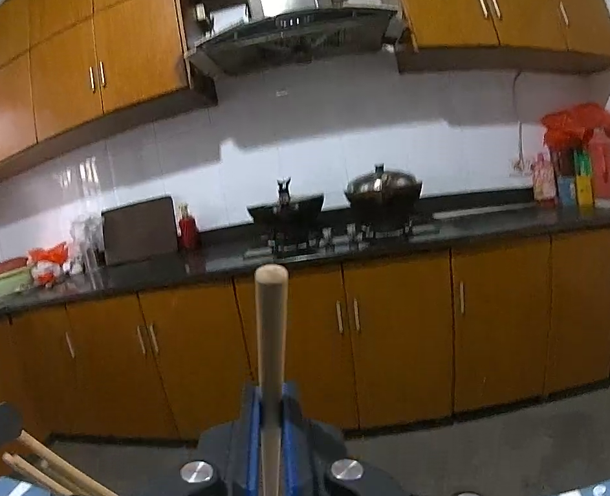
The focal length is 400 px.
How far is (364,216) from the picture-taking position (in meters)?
1.591

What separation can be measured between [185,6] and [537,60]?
1.619 m

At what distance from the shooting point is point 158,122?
1861 millimetres

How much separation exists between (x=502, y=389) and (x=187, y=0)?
2.137 metres

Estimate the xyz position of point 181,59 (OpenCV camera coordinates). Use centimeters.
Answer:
(-48.0, -78.0, 143.9)

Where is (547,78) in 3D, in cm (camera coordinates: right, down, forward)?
(128.6, -92.7, 168.0)

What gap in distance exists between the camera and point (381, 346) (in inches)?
53.99

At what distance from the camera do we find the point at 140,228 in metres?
1.890

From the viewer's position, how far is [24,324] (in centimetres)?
144.9

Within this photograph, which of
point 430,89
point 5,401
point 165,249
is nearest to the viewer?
point 5,401

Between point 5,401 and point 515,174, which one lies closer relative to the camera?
point 5,401

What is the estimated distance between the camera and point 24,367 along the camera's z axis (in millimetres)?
1481

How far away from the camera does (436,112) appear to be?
1.766 metres

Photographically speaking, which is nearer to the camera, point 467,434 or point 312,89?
point 467,434

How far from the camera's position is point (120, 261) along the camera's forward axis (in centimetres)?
190.2

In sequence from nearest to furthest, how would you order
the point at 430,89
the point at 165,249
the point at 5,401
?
the point at 5,401 < the point at 430,89 < the point at 165,249

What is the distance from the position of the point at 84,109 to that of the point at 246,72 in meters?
0.778

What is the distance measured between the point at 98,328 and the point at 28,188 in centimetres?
121.3

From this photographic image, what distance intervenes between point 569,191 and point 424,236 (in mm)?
912

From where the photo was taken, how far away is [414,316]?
1.344m

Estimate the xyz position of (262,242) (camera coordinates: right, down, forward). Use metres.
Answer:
(-0.184, -0.025, 1.720)

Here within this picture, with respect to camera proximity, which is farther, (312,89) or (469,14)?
(312,89)

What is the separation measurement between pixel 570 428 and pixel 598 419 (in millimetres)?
156
